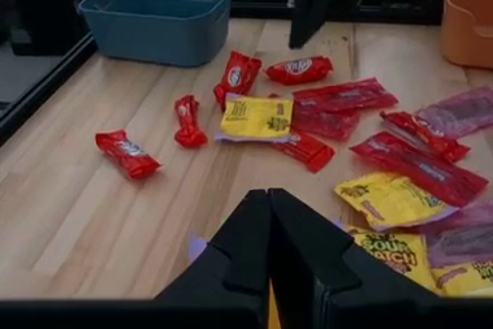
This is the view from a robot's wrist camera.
**Question:** From the camera's view, would pushing the yellow Sour Patch packet at (398, 249) on its right side make it slide toward the yellow candy packet at (256, 117)?
**Answer:** yes

**Question:** If you ran np.flipud on the photo, which side would the teal bin at (152, 29) appear on, right or left?
**Answer:** left

**Question:** If this were one lens of a stereo pair, which would show the smaller disparity between left and right images: the yellow candy packet at (256, 117) or the yellow Sour Patch packet at (398, 249)?
**Answer:** the yellow candy packet

**Question:** To push the yellow candy packet at (256, 117) closer to the yellow Sour Patch packet at (398, 249), which way in the camera image should the gripper shove it, left or right?
**Answer:** right

